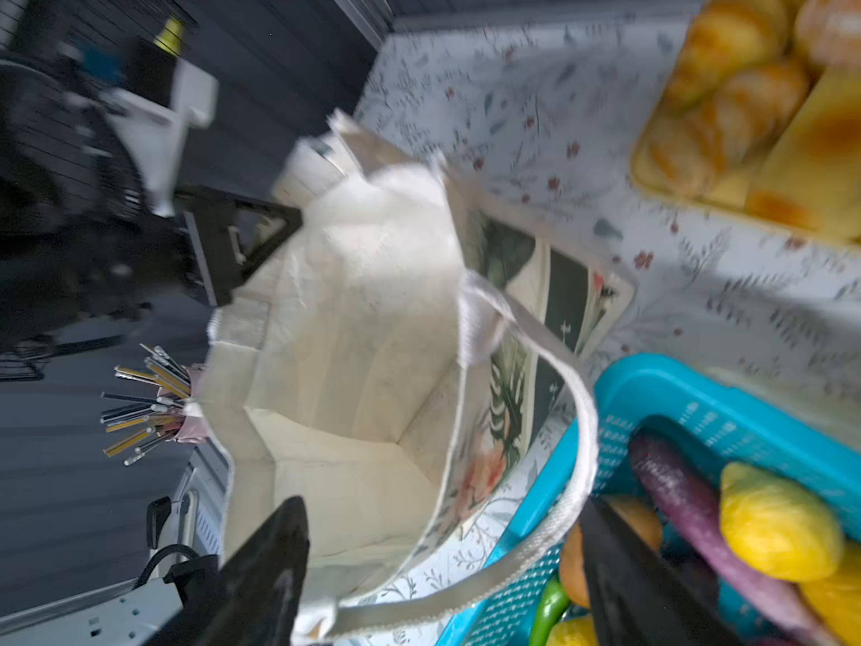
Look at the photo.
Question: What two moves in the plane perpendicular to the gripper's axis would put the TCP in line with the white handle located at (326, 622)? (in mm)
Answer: Move 47mm to the left and 87mm down.

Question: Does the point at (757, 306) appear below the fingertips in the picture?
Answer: No.

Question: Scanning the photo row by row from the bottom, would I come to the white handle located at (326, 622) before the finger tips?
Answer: Yes.

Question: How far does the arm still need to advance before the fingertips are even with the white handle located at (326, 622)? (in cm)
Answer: I'd say 2.1cm.

